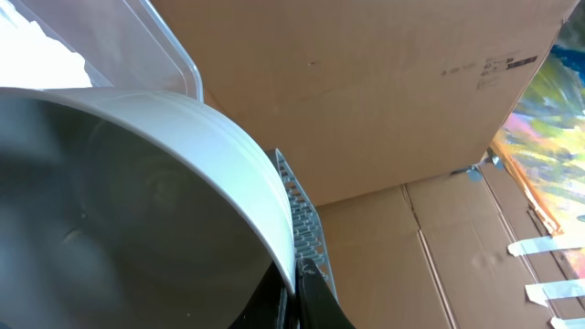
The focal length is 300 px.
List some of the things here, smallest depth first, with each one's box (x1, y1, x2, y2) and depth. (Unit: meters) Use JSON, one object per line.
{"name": "clear plastic container", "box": [9, 0, 203, 101], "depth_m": 0.275}
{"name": "cardboard box", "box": [153, 0, 578, 205], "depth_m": 0.723}
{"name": "cardboard box", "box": [318, 164, 585, 329], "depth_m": 1.060}
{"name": "colorful painting", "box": [495, 48, 585, 278], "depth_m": 1.123}

